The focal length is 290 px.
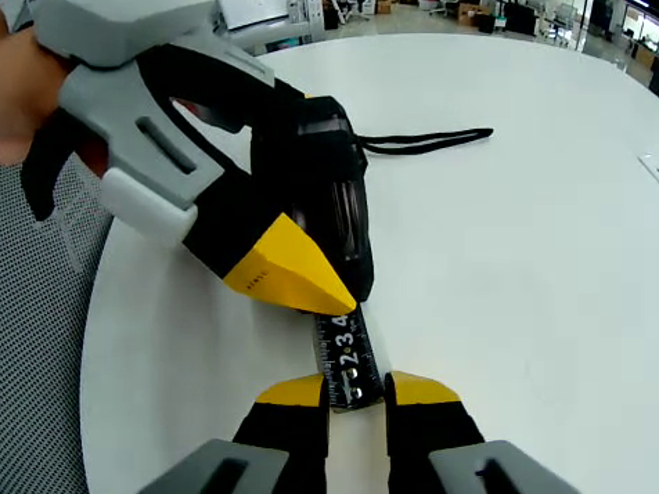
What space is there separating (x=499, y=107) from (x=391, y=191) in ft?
0.61

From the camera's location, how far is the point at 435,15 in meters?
3.29

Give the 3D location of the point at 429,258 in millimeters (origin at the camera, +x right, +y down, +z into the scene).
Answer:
(56, 6, 156)

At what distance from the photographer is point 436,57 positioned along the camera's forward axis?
1.139ft

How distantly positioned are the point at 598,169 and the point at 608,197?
0.04m

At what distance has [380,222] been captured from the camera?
176 millimetres

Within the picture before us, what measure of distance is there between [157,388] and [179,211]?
11.6 centimetres

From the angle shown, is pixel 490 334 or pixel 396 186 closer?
pixel 490 334

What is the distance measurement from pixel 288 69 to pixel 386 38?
0.710 feet

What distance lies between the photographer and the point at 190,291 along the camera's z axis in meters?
0.17

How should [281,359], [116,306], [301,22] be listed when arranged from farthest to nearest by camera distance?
1. [301,22]
2. [116,306]
3. [281,359]

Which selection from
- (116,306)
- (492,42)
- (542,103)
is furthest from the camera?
(492,42)

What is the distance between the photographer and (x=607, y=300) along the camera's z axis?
0.382 ft

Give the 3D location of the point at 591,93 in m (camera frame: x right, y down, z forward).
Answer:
(0.422, -0.253, 0.281)

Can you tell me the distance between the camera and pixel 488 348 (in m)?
0.12

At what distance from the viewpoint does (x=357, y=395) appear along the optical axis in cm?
10.9

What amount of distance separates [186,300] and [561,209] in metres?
0.26

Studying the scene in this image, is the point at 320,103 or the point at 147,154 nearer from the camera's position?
the point at 147,154

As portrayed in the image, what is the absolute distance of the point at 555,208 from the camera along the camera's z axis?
16.2 cm

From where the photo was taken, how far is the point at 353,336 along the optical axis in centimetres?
12.3

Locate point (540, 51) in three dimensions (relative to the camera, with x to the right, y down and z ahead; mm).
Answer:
(441, -423, 398)

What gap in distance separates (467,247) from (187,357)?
17.1 centimetres

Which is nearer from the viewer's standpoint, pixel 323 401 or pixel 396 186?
pixel 323 401
